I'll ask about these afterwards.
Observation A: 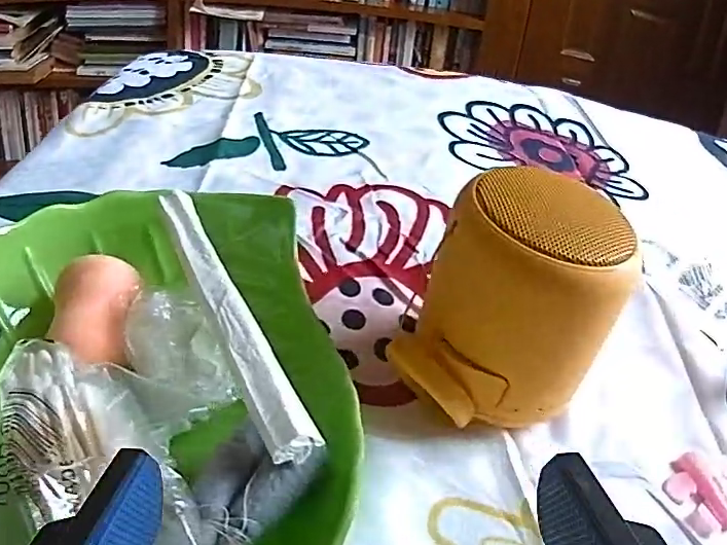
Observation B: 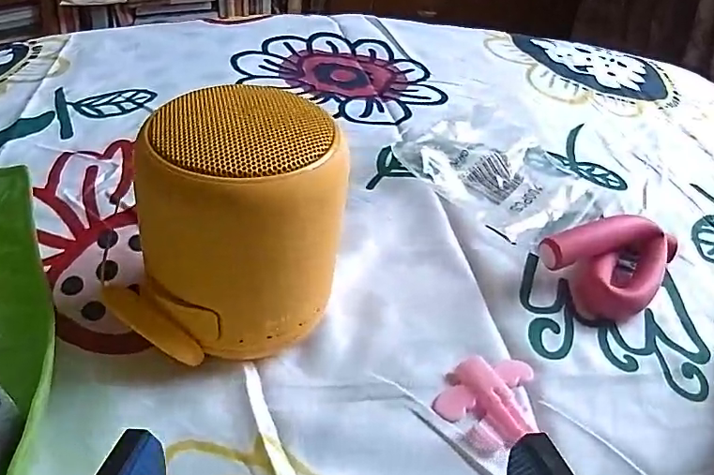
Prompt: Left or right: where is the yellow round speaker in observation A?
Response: right

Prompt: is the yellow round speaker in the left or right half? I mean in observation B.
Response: left

